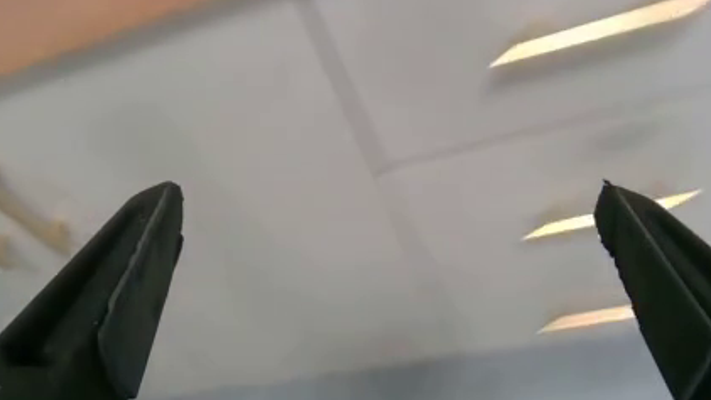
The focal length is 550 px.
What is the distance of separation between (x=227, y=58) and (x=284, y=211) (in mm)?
190

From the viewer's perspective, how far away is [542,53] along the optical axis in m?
0.43

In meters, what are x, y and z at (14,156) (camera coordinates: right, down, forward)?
(-0.321, -0.041, 0.516)

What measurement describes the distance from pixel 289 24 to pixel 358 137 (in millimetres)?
125

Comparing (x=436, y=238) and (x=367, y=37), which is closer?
(x=367, y=37)

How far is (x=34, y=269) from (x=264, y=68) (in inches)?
17.04

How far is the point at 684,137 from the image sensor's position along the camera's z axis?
0.50 meters

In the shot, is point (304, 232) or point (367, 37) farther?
point (304, 232)

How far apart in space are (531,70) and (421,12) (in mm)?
106

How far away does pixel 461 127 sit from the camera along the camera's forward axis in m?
0.49

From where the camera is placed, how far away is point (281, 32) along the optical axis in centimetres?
41.7

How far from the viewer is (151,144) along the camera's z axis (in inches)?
19.81

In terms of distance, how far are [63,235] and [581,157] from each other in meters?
0.55

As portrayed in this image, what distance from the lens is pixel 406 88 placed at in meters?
0.46

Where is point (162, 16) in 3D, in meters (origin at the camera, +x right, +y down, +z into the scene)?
(-0.141, -0.135, 0.405)

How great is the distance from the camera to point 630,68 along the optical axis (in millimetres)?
446

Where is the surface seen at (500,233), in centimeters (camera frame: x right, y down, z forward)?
(15.8, 3.7, 60.0)

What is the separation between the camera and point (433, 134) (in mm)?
495

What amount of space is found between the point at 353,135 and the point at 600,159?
0.23 meters

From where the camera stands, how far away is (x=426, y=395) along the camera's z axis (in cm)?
96.5
